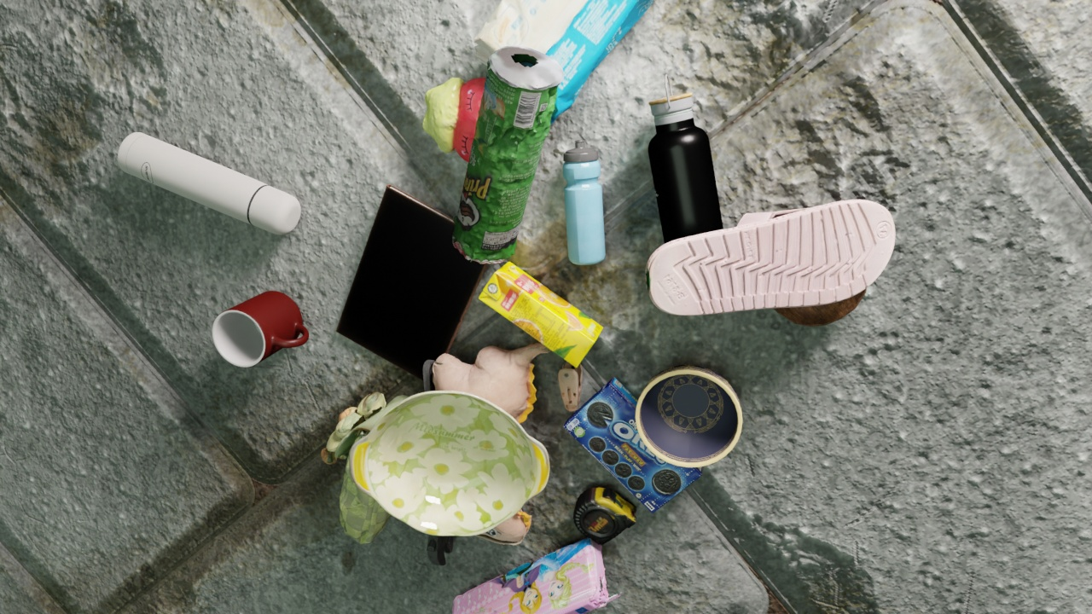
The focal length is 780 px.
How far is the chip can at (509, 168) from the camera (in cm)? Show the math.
Edge pixels: (531, 49), (476, 261)
True size across the line of sight ≈ 22.0 cm
Size in pixels = √((531 − 476)² + (261 − 49)²) = 219 px
Distance = focal length × true size ÷ size in pixels = 780 × 22.0 ÷ 219 = 78.4 cm
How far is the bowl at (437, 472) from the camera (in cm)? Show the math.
Edge pixels: (348, 463), (549, 463)
True size across the line of sight ≈ 22.5 cm
Size in pixels = 549 − 348 = 201 px
Distance = focal length × true size ÷ size in pixels = 780 × 22.5 ÷ 201 = 87.3 cm
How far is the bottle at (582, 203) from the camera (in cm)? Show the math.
Edge pixels: (580, 141), (587, 264)
True size across the line of sight ≈ 13.2 cm
Size in pixels = √((587 − 580)² + (264 − 141)²) = 123 px
Distance = focal length × true size ÷ size in pixels = 780 × 13.2 ÷ 123 = 83.7 cm
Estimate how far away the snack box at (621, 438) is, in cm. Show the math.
Edge pixels: (587, 400), (676, 495)
True size across the line of sight ≈ 15.2 cm
Size in pixels = √((676 − 587)² + (495 − 400)²) = 130 px
Distance = focal length × true size ÷ size in pixels = 780 × 15.2 ÷ 130 = 91.2 cm
